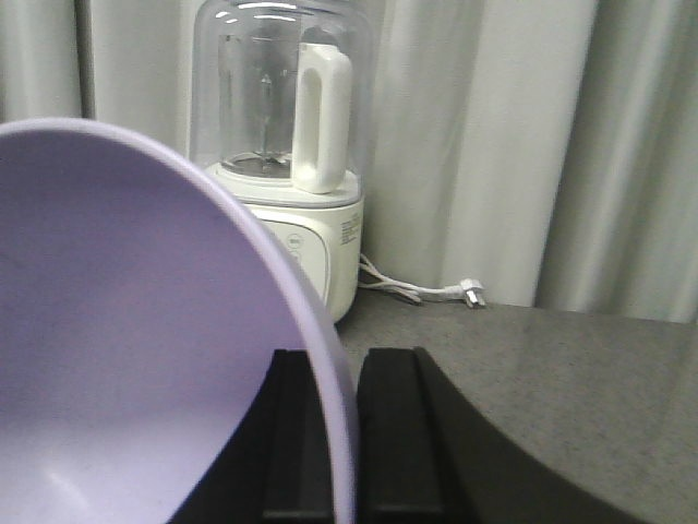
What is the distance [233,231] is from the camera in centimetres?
12.8

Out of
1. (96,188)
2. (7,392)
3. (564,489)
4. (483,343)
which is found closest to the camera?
(564,489)

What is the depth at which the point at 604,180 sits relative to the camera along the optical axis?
718 millimetres

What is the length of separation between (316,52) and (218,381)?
456 mm

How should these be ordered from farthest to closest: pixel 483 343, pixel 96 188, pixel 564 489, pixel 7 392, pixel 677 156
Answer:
pixel 677 156 > pixel 483 343 > pixel 7 392 > pixel 96 188 > pixel 564 489

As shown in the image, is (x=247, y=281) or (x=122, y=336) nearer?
(x=247, y=281)

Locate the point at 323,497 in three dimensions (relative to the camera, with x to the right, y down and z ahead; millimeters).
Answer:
(-4, 33, 72)

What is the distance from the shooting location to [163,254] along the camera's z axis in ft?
0.467

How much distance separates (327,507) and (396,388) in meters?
0.033

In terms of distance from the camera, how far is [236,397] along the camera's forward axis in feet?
0.496

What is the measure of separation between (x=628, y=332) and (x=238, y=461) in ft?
2.467

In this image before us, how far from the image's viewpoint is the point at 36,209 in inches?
5.29

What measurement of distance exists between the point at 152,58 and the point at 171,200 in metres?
0.664

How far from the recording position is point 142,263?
14.5cm

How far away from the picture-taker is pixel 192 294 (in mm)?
146

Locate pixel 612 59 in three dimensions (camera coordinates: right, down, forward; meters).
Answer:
(0.324, -0.232, 0.682)

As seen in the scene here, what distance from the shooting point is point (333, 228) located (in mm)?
572

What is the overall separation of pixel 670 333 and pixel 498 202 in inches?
11.15

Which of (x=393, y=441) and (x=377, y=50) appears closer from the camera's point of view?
(x=393, y=441)

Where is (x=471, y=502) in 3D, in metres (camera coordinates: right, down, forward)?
(0.014, 0.030, 0.064)

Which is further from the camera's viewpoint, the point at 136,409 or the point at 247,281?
the point at 136,409

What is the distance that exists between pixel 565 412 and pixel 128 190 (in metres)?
0.527

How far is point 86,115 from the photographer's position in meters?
0.750
